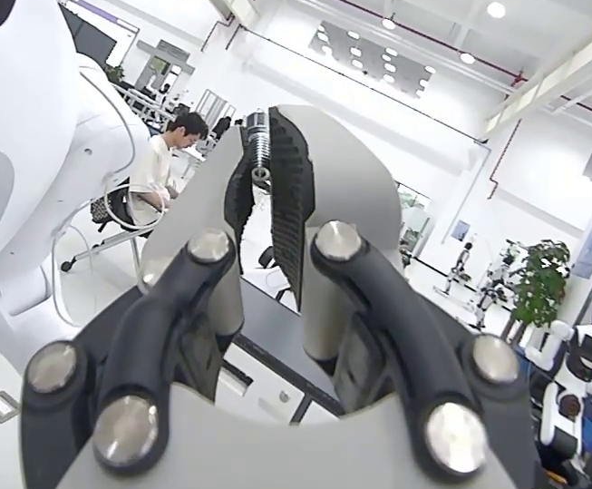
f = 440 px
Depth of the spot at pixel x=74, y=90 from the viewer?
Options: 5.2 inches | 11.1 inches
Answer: 11.1 inches
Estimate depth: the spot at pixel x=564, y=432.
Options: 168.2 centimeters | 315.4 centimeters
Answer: 315.4 centimeters
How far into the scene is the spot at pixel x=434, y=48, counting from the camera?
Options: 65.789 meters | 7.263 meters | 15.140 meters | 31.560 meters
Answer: 7.263 meters
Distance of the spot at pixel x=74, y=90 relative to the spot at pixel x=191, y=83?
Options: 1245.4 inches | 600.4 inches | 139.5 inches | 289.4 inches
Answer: 289.4 inches
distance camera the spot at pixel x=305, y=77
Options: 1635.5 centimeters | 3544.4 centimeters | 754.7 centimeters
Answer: 754.7 centimeters
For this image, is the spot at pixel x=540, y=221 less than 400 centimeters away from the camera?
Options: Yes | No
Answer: No
